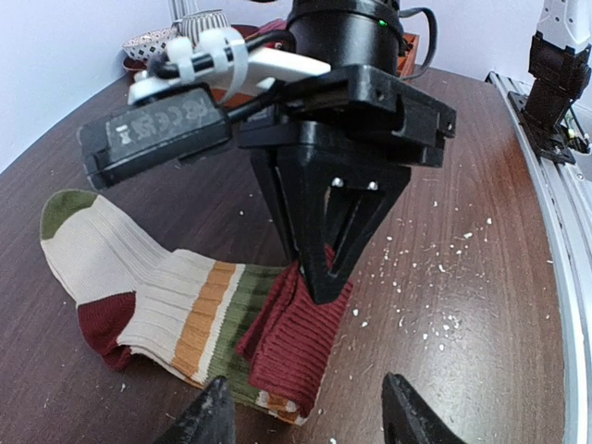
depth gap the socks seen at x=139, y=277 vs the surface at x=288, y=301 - 6cm
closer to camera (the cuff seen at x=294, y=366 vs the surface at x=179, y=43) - the surface at x=179, y=43
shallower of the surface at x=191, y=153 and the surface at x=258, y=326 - the surface at x=191, y=153
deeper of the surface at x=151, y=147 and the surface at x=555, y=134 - the surface at x=555, y=134
